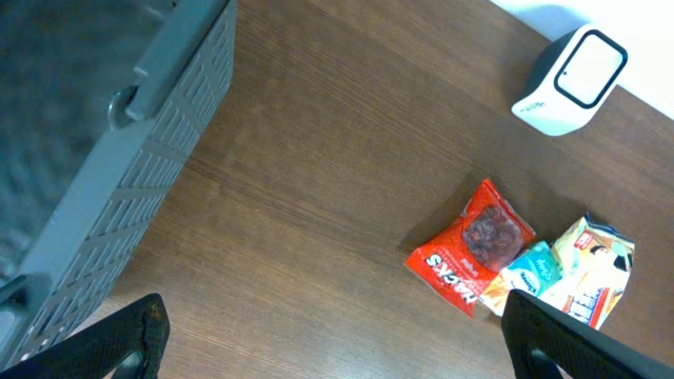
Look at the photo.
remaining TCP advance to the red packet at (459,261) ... 28.9 cm
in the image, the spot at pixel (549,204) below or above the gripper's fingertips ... above
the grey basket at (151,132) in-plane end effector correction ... 8.7 cm left / 2.7 cm up
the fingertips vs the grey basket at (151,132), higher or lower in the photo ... lower
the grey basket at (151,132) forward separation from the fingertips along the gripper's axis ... 8.4 cm
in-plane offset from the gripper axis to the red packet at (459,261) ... 15.9 cm right / 20.8 cm down
